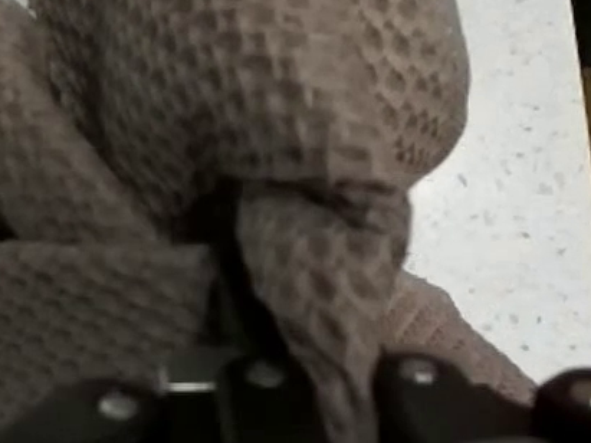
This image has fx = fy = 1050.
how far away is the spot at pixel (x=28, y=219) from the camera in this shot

About 155 mm.

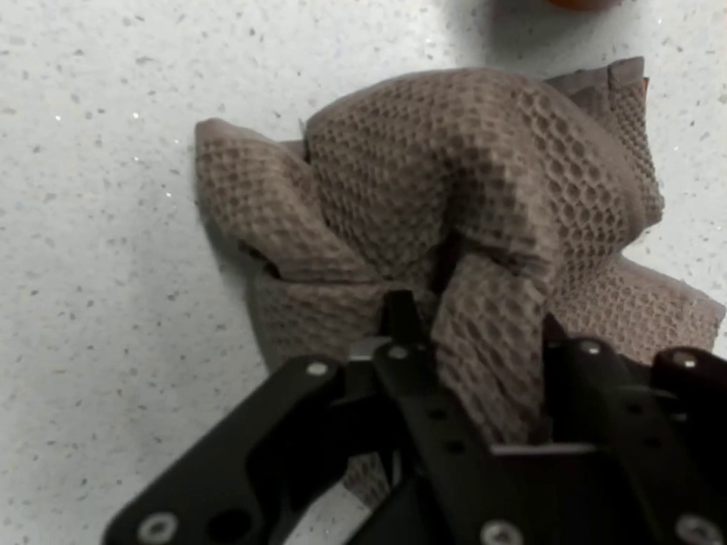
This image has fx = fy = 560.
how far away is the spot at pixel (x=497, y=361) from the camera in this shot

About 139 mm.

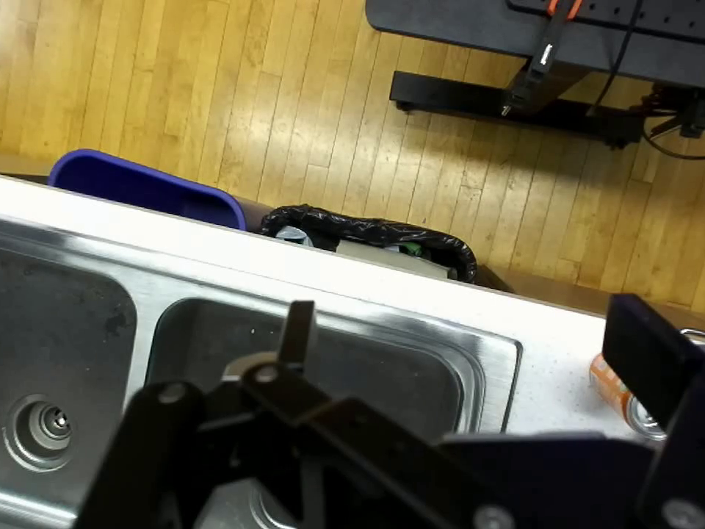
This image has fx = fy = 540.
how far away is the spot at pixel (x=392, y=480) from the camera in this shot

About 79 mm.

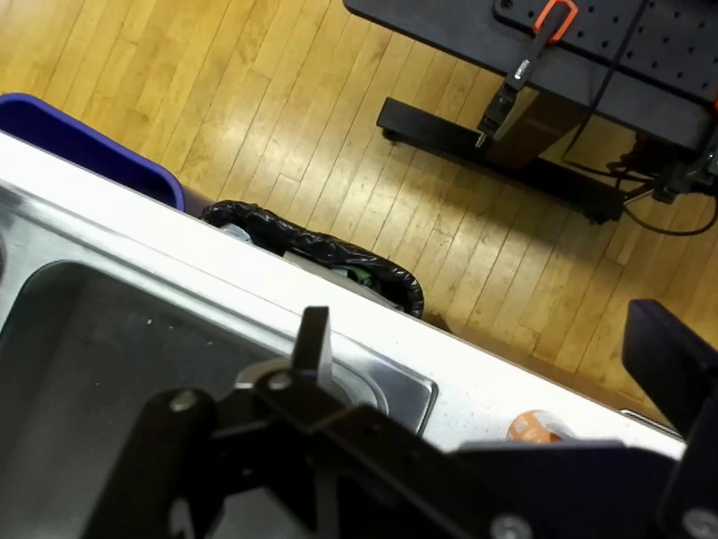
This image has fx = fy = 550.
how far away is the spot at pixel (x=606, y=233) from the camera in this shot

About 1302 mm.

